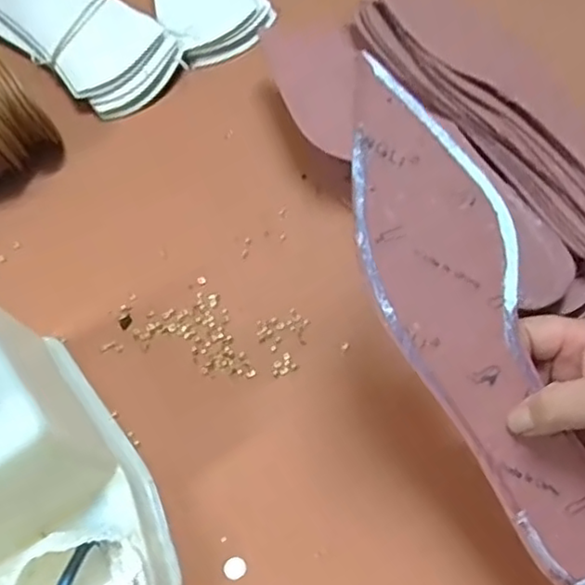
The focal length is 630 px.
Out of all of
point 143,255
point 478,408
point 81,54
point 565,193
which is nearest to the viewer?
point 478,408

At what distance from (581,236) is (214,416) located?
0.812 feet

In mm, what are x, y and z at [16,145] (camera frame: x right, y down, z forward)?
(-174, -88, 465)

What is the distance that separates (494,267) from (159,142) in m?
0.28

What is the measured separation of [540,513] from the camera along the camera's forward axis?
27.9cm

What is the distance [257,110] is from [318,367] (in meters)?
0.20

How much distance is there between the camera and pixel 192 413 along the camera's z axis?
39.4 cm

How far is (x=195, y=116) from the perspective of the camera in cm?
49.4

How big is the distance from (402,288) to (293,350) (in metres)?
0.12

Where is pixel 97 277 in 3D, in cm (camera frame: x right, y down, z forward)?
(-12.4, -0.5, 44.6)

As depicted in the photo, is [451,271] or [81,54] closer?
[451,271]

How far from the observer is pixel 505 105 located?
41.5 cm

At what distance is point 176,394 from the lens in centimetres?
39.9

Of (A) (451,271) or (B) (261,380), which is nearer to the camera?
(A) (451,271)

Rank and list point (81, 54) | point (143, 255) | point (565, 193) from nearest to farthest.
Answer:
point (565, 193), point (143, 255), point (81, 54)

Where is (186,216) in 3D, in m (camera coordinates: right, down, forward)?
(-0.068, -0.046, 0.458)

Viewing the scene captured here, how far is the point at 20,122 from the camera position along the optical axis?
0.46 m

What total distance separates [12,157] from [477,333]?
33.2 cm

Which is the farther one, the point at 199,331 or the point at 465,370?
the point at 199,331

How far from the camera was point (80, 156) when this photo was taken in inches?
19.44

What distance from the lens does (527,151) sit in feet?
1.32

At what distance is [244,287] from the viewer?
428 mm

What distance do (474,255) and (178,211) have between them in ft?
0.75
